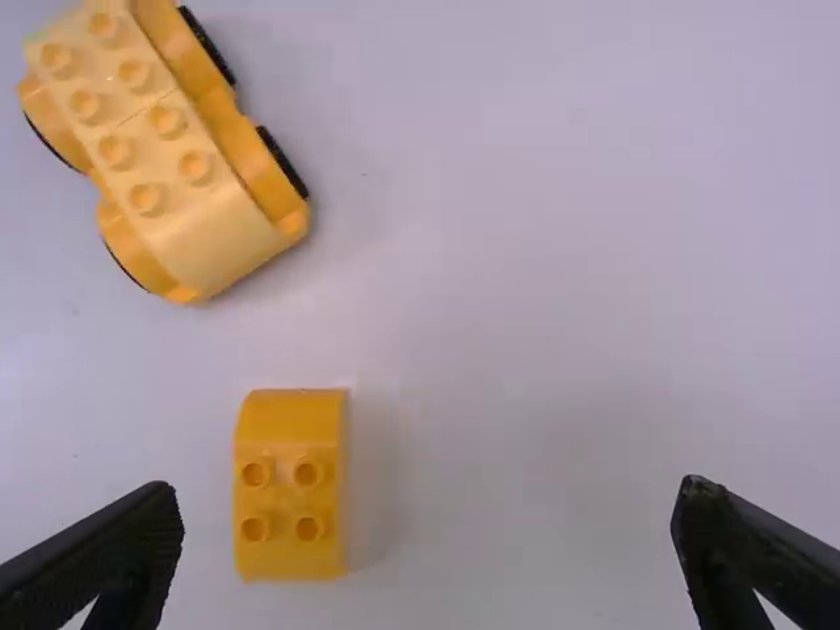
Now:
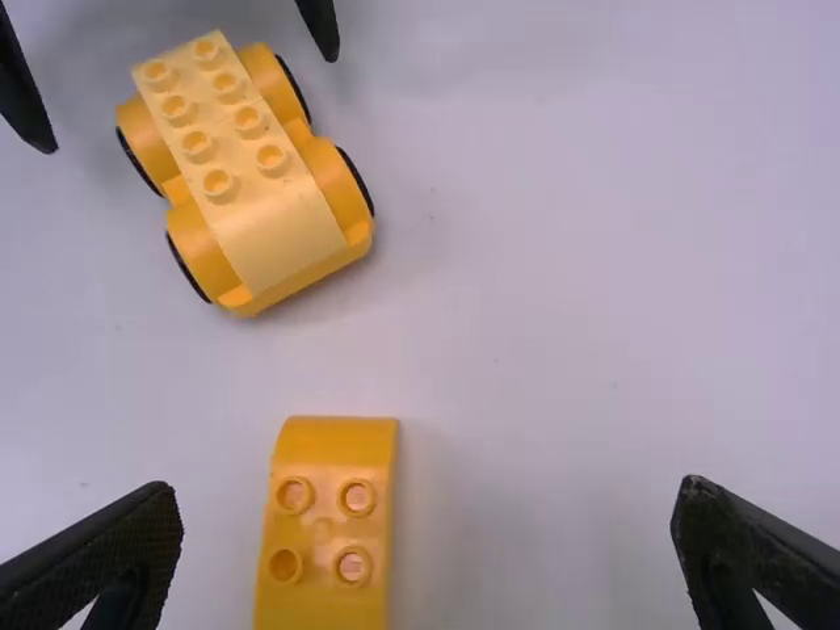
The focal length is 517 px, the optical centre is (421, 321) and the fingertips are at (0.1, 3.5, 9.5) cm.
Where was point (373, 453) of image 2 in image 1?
[322, 433]
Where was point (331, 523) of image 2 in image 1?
[289, 494]
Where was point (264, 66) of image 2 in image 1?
[172, 29]
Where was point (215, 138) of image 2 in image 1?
[132, 139]
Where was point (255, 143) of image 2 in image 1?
[175, 145]
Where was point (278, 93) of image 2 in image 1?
[192, 63]
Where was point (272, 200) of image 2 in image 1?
[200, 208]
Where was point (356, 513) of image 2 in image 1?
[310, 485]
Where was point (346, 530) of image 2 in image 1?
[303, 498]
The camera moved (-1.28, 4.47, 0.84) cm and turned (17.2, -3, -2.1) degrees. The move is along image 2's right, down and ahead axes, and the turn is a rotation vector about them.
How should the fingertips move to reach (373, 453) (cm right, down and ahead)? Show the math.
Same point in image 1: (322, 433)
Lens distortion: small
Corrected for the turn = (322, 433) rotated by (-17.2, 3, 2.1) degrees = (332, 607)
Disparity in y = 607 − 453 = 154 px
Pixels from centre = 607 − 321 = 286 px
Depth = (focal length × move down − pixels from centre × move ahead) ÷ disparity = (517 × 4.47 − 286 × 0.84) ÷ 154 = (2310.99 − 240.24) ÷ 154 = 2070.75 ÷ 154 = 13.4 cm
Right of the camera = (x − centre x) × depth ÷ focal length = (373 − 421) × 13.4 ÷ 517 = -1.2 cm
Down from the camera = (y − centre y) × depth ÷ focal length = (453 − 321) × 13.4 ÷ 517 = 3.4 cm
From the fingertips = (right, down, depth) − fingertips = (-1.2, 3.4, 13.4) − (0.1, 3.5, 9.5) = (-1.3, -0.1, 3.9) cm
Is that point where the fingertips would close? no
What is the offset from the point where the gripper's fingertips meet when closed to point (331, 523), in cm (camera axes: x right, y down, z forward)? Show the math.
Same point in image 1: (289, 494)
Lens distortion: small
Corrected for the turn = (289, 494) rotated by (-17.2, 3, 2.1) degrees = (288, 683)
Disparity in y = 683 − 523 = 160 px
Pixels from centre = 683 − 321 = 362 px
Depth = (focal length × move down − pixels from centre × move ahead) ÷ disparity = (517 × 4.47 − 362 × 0.84) ÷ 160 = (2310.99 − 304.08) ÷ 160 = 2006.91 ÷ 160 = 12.5 cm
Right of the camera = (x − centre x) × depth ÷ focal length = (331 − 421) × 12.5 ÷ 517 = -2.2 cm
Down from the camera = (y − centre y) × depth ÷ focal length = (523 − 321) × 12.5 ÷ 517 = 4.9 cm
From the fingertips = (right, down, depth) − fingertips = (-2.2, 4.9, 12.5) − (0.1, 3.5, 9.5) = (-2.3, 1.4, 3.0) cm
Is that point where the fingertips would close? no
